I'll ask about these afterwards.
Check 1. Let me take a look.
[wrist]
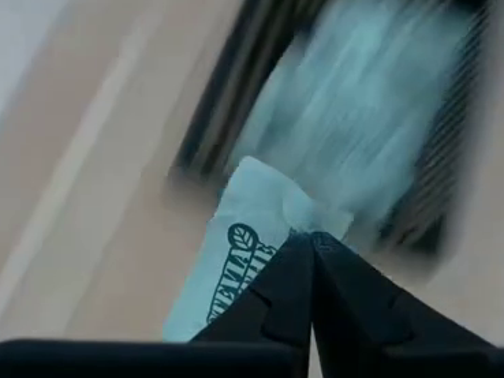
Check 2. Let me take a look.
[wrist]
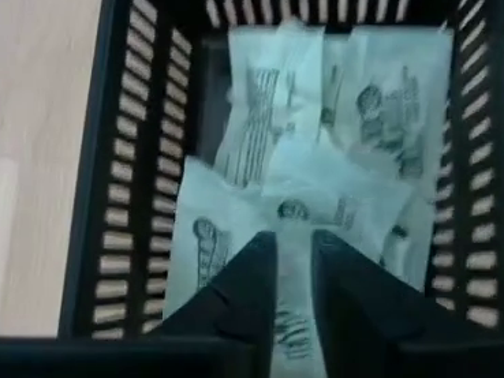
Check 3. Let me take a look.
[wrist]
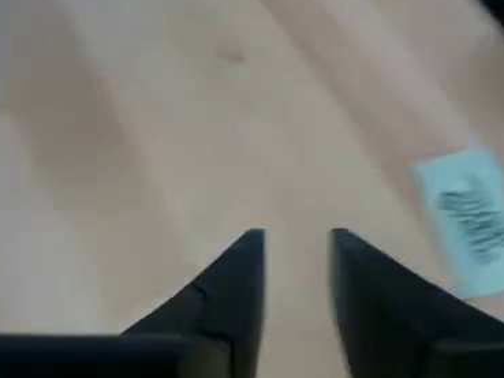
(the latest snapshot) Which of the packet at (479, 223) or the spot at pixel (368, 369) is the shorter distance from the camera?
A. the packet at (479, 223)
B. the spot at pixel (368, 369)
B
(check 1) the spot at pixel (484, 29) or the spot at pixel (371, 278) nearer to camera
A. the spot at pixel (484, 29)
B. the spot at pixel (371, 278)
B
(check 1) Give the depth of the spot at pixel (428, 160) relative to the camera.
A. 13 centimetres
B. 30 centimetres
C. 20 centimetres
C
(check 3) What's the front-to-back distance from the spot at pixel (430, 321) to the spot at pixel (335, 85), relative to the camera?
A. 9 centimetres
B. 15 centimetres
B
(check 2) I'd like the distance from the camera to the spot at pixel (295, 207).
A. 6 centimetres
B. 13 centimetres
B
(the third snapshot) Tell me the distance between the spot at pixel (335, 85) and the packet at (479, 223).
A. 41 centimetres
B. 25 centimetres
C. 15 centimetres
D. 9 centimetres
D
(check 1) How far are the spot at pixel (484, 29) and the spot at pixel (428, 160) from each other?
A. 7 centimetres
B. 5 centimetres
A
